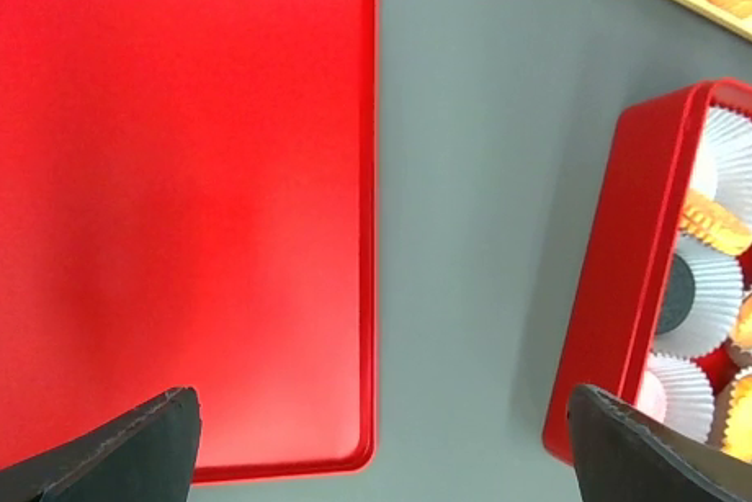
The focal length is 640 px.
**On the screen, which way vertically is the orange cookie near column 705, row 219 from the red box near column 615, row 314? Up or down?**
up

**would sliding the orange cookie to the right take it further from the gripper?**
yep

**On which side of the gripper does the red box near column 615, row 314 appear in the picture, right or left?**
right

